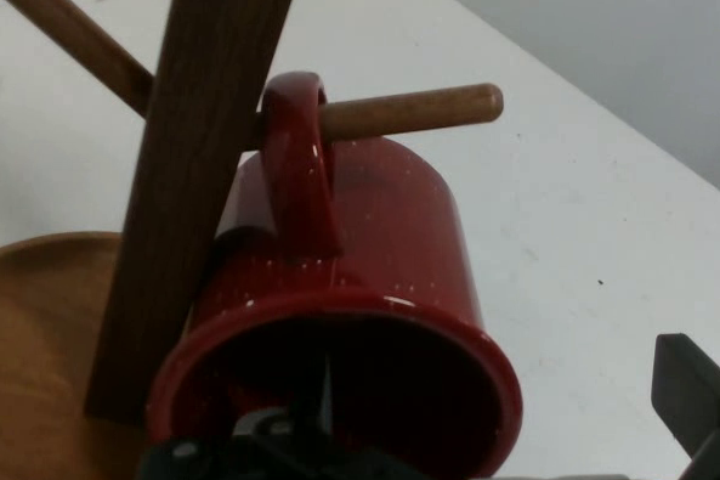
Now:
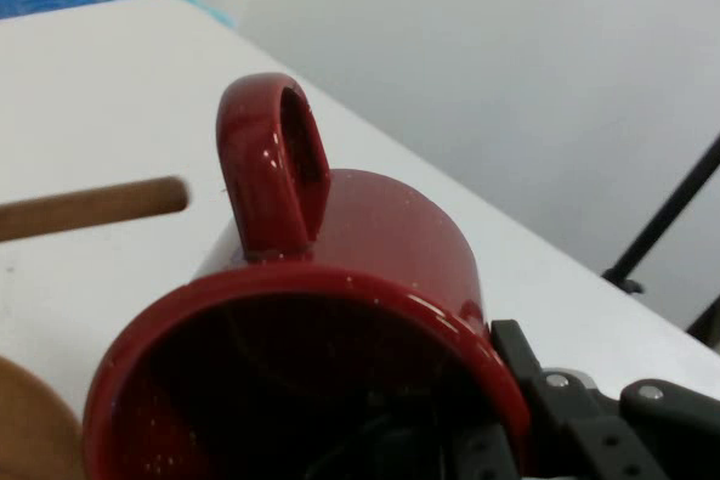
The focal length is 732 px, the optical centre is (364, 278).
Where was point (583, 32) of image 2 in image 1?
out of view
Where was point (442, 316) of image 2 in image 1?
moved
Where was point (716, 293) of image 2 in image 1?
out of view
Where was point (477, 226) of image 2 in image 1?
[663, 180]
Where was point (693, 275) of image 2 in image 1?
out of view
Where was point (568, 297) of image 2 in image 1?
out of view
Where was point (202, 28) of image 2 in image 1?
out of view
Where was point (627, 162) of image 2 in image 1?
out of view
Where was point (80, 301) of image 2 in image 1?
hidden
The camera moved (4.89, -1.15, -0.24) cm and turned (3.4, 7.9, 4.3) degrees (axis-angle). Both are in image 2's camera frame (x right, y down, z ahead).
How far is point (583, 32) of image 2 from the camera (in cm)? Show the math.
In image 1: out of view, so can't triangulate
Estimated depth ~ 92.1 cm
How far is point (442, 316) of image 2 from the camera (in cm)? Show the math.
In image 1: it moved, so can't triangulate
Estimated depth ~ 13.3 cm
